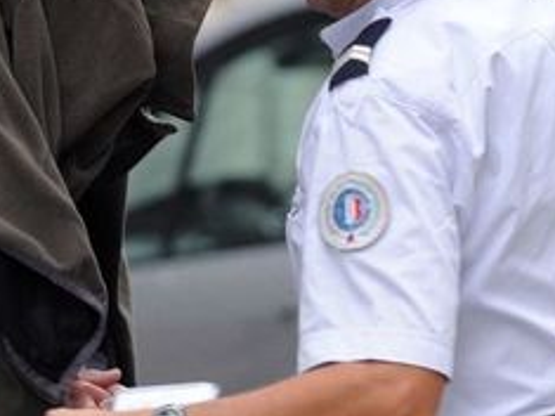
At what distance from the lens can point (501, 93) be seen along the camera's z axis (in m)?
7.12

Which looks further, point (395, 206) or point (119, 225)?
point (119, 225)

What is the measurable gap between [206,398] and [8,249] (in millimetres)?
414

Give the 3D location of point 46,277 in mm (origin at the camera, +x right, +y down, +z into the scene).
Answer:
(-261, 78, 7501)

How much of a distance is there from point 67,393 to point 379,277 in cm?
84

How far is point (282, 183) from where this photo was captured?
1657 centimetres

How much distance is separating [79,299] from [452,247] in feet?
2.51

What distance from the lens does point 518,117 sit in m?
7.12

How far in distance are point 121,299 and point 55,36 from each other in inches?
28.1

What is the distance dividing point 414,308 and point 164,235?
9717 millimetres

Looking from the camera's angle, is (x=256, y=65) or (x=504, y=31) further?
(x=256, y=65)

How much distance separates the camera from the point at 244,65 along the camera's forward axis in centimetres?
1689

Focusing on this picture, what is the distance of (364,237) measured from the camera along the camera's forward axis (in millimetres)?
6865

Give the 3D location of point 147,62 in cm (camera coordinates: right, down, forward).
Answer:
(-15, -17, 769)

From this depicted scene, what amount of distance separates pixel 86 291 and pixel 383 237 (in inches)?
31.0

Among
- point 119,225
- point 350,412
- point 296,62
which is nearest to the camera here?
point 350,412

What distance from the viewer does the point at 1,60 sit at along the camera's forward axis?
7.47 meters

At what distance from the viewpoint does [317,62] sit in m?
16.9

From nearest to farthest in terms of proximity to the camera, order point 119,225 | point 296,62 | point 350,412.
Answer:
point 350,412, point 119,225, point 296,62

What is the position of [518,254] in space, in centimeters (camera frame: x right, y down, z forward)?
(26, 5, 716)

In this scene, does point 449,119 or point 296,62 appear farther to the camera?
point 296,62

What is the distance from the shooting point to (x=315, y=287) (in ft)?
22.8

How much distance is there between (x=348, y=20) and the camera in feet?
24.3
